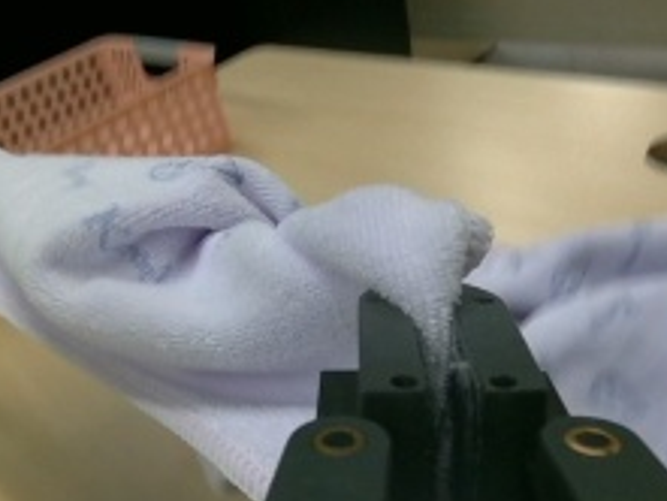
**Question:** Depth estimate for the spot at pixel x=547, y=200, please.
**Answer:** The depth of the spot at pixel x=547, y=200 is 15.9 inches.

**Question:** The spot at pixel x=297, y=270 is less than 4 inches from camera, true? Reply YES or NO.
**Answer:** NO

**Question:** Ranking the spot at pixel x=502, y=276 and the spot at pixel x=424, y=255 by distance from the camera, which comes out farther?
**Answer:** Ranking the spot at pixel x=502, y=276 and the spot at pixel x=424, y=255 by depth, the farther comes out as the spot at pixel x=502, y=276.

